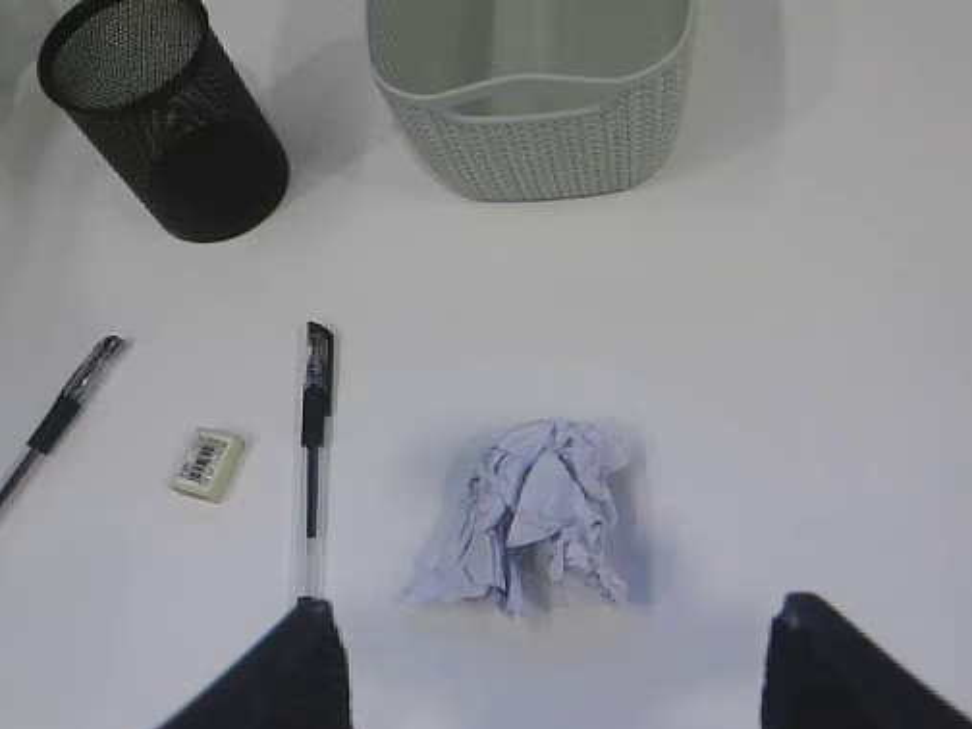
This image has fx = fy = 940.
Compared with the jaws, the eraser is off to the left.
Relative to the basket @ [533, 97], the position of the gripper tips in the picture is lower.
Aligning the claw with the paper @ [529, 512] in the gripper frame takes 0.4 centimetres to the left and 11.8 centimetres down.
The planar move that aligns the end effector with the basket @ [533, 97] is 0.0 centimetres to the left and 3.3 centimetres up.
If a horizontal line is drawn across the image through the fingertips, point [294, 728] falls below it.
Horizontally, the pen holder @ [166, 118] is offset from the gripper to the left.
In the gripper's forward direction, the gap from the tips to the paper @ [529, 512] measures 23.7 centimetres.
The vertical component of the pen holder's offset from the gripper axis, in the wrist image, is 2.1 centimetres up.
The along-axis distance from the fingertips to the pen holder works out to 36.3 centimetres.
